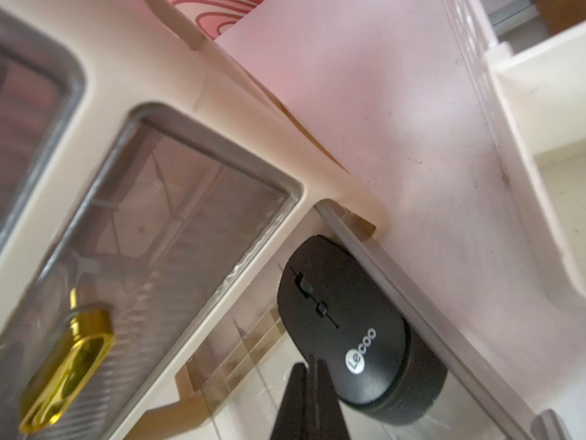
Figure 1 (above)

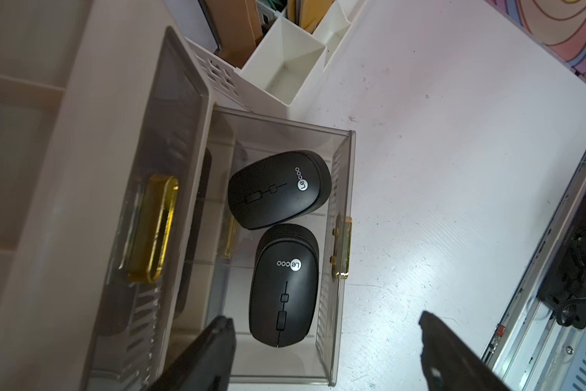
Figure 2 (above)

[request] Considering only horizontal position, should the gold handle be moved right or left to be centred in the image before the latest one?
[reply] Right.
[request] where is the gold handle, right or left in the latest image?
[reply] Left.
